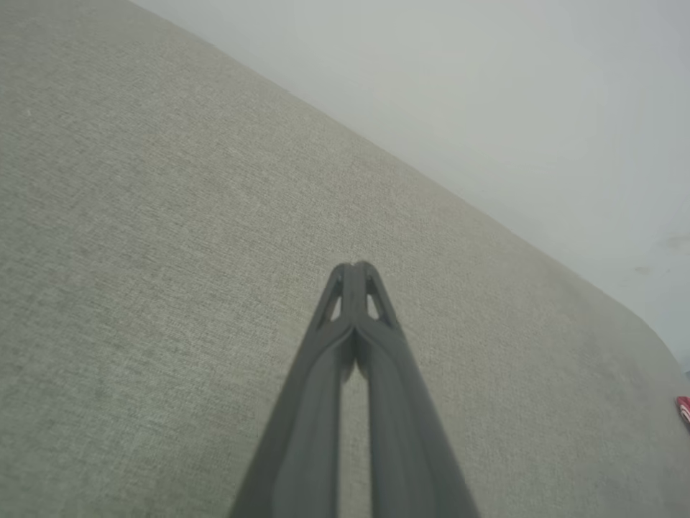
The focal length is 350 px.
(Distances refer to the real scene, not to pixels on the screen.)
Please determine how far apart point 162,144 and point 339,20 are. The direct distance between point 162,144 and point 339,20 works out to 411 millimetres.
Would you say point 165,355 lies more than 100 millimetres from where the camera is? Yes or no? Yes
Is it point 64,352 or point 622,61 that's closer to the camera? Checking point 64,352 against point 622,61, the one with less depth is point 64,352.
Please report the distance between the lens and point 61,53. The distance between the lens and point 61,53 is 270 millimetres.
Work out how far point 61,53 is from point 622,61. Point 622,61 lies at a distance from point 61,53 of about 708 millimetres.
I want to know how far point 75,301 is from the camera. The image puts point 75,301 at a depth of 171 millimetres.
